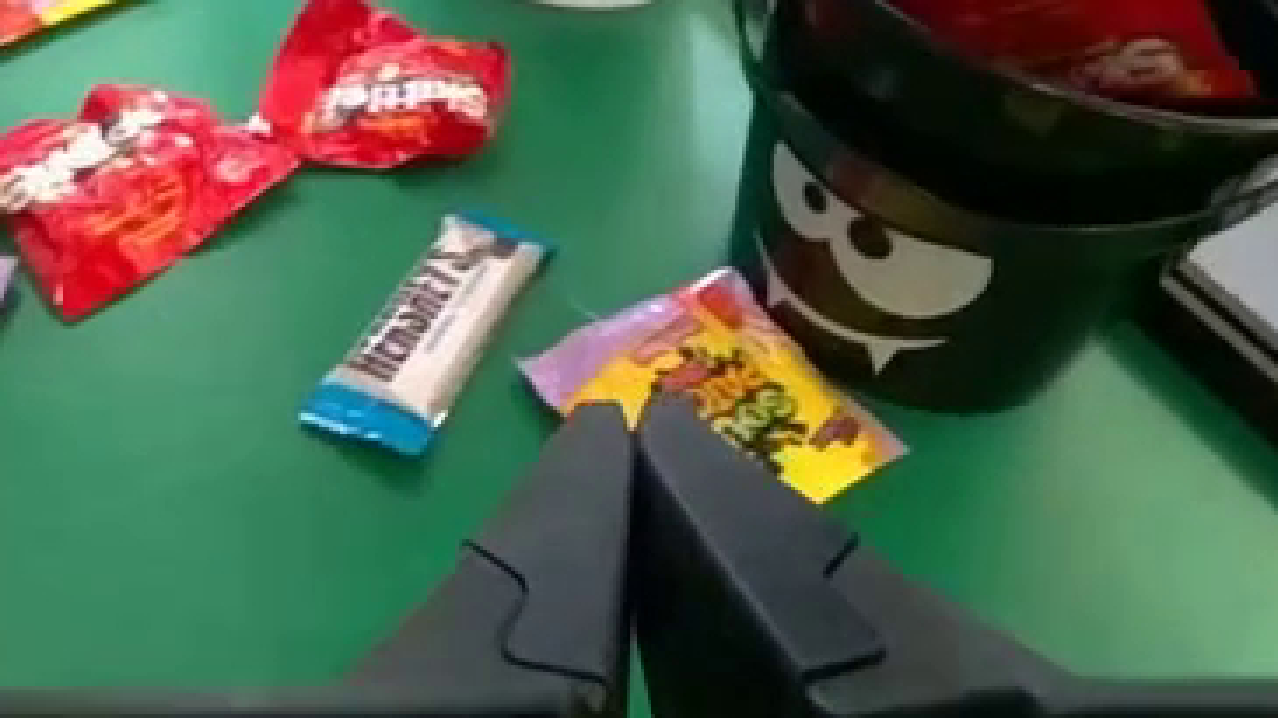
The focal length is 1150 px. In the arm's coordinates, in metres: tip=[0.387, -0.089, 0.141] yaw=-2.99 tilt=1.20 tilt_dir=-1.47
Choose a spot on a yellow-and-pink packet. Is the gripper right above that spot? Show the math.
Yellow-and-pink packet: pixel (723, 373)
Spot straight below the gripper: below the image
Error right in the image ≈ 0.058 m
Error up in the image ≈ 0.139 m
Image right, in the arm's axes = (cos(yaw), sin(yaw)) = (cos(-2.99), sin(-2.99)) = (-0.989, -0.151)
Image up, in the arm's axes = (-sin(yaw), cos(yaw)) = (0.151, -0.989)
Move = error right * image right + error up * image up = 0.058 * (-0.989, -0.151) + 0.139 * (0.151, -0.989) = (-0.036, -0.146) m
New position = tip + move = (0.387, -0.089) + (-0.036, -0.146) = (0.351, -0.235) m
Length of the move = sqrt((-0.036)^2 + (-0.146)^2) = 0.150 m
Lined up (within 0.02 m)? 0.150 >= 0.02, so no
